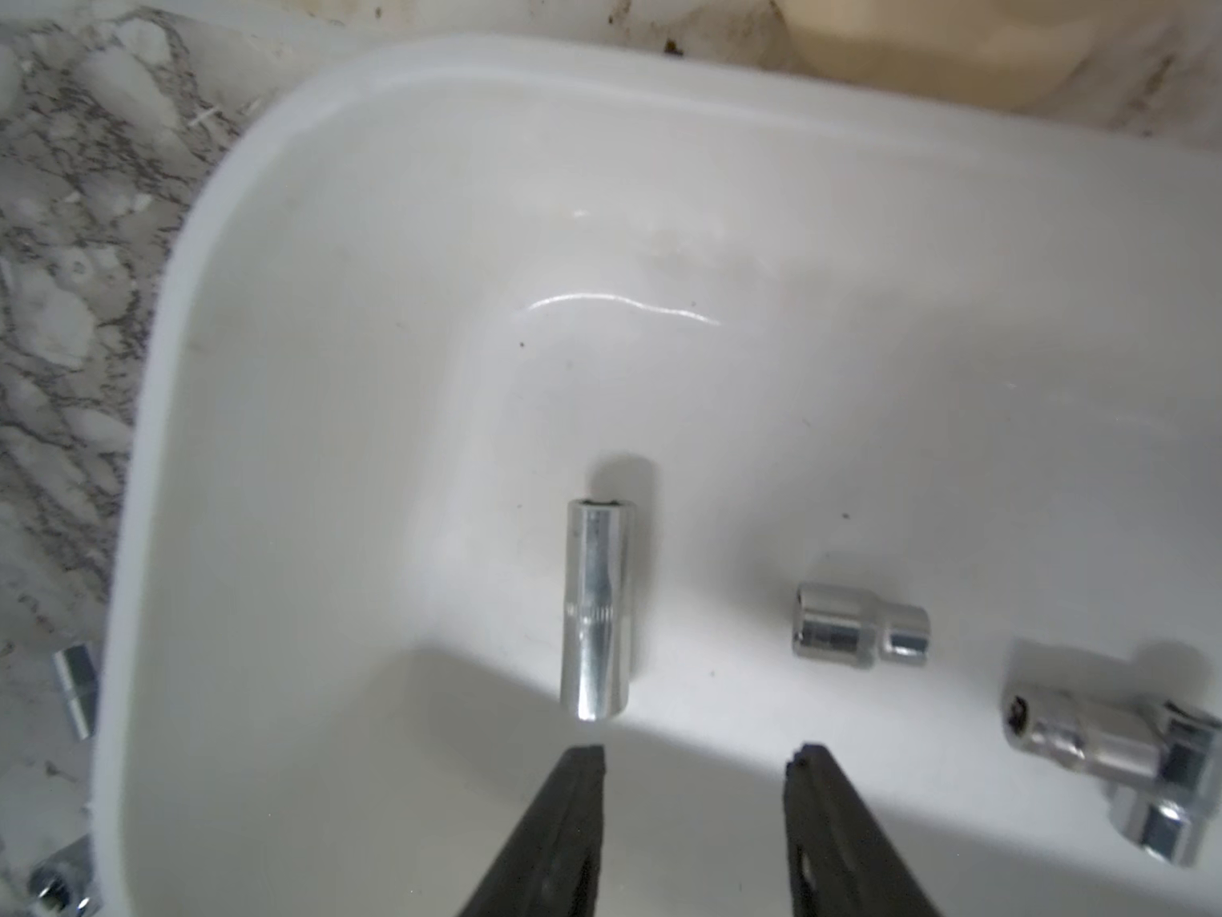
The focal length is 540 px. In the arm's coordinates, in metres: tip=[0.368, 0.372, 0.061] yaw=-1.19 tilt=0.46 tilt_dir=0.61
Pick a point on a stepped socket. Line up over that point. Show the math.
Stepped socket: at (862, 625)
Where the gripper would land: (702, 685)
Gap right in the image ≈ 0.037 m
Gap up in the image ≈ 0.020 m
Image right, in the arm's axes = (cos(yaw), sin(yaw)) = (cos(-1.19), sin(-1.19)) = (0.372, -0.928)
Image up, in the arm's axes = (-sin(yaw), cos(yaw)) = (0.928, 0.372)
Move = gap right * image right + gap up * image up = 0.037 * (0.372, -0.928) + 0.020 * (0.928, 0.372) = (0.032, -0.027) m
Target = tip + move = (0.368, 0.372) + (0.032, -0.027) = (0.400, 0.345) m
Length of the move = sqrt(0.032^2 + (-0.027)^2) = 0.042 m
Lined up to begin with (within 0.02 m)? 0.042 >= 0.02, so no
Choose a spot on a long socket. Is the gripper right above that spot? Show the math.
Long socket: at (598, 607)
Where the gripper would land: (702, 685)
Gap right in the image ≈ -0.026 m
Gap up in the image ≈ 0.019 m
Image right, in the arm's axes = (cos(yaw), sin(yaw)) = (cos(-1.19), sin(-1.19)) = (0.372, -0.928)
Image up, in the arm's axes = (-sin(yaw), cos(yaw)) = (0.928, 0.372)
Move = gap right * image right + gap up * image up = -0.026 * (0.372, -0.928) + 0.019 * (0.928, 0.372) = (0.008, 0.031) m
Target = tip + move = (0.368, 0.372) + (0.008, 0.031) = (0.376, 0.403) m
Length of the move = sqrt(0.008^2 + 0.031^2) = 0.032 m
Lined up (within 0.02 m)? 0.032 >= 0.02, so no
